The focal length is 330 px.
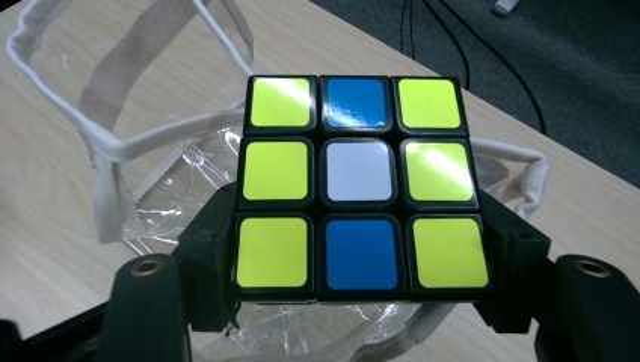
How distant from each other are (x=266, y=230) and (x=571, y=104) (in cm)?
151.1

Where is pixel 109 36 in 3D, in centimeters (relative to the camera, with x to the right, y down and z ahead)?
(-24.3, -16.7, 37.7)

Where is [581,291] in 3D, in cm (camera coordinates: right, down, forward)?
(4.6, 2.0, 5.7)

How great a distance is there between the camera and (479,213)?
3.09 inches

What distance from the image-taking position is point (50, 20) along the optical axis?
6.35 inches

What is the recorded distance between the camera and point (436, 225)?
0.076 metres

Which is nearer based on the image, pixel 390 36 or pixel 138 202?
pixel 138 202

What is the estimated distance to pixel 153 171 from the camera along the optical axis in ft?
1.026

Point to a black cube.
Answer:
(355, 184)

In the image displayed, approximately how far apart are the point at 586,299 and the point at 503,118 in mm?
370

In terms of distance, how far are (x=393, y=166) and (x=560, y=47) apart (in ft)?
5.464

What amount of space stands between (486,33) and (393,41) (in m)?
0.390

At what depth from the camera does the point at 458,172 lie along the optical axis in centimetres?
8.3

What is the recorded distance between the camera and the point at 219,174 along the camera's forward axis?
1.034ft

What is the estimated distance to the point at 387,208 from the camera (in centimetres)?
7.9

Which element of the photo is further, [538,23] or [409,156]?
[538,23]

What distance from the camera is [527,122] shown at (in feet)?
3.838

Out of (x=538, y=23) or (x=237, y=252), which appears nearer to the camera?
(x=237, y=252)
